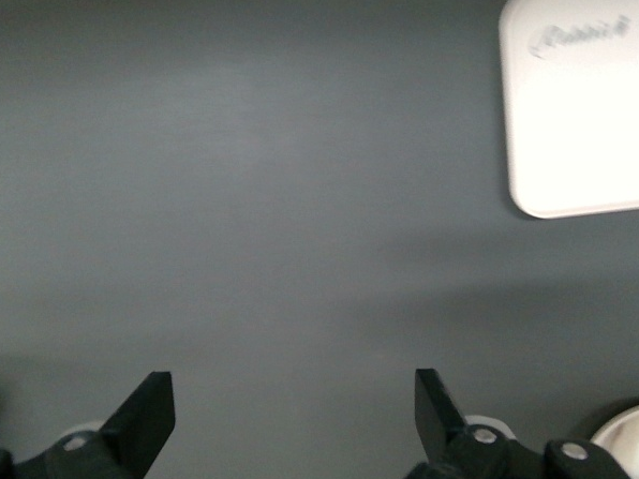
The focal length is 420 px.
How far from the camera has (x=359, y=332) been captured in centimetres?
47.1

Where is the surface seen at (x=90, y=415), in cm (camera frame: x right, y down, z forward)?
(-29.4, 22.6, 53.0)

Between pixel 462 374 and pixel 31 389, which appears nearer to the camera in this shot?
pixel 462 374

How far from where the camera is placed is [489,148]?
0.418 m

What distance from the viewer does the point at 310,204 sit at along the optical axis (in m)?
0.448

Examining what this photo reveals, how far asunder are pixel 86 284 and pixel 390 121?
0.399 meters

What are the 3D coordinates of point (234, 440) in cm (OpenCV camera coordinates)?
(-10.6, 25.1, 51.5)

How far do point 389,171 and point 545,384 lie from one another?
0.295 meters

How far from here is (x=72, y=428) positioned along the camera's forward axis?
1.762 feet

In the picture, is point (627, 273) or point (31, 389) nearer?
point (627, 273)

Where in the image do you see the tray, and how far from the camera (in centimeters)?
[587,96], 39.9 centimeters

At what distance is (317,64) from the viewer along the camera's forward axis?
1.380ft

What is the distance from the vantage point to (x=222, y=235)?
465 mm

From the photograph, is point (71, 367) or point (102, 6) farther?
point (71, 367)

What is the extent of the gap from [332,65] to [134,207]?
10.54 inches

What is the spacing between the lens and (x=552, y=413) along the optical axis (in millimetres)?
465

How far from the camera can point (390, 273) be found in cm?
45.4

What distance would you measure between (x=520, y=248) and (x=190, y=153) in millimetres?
367
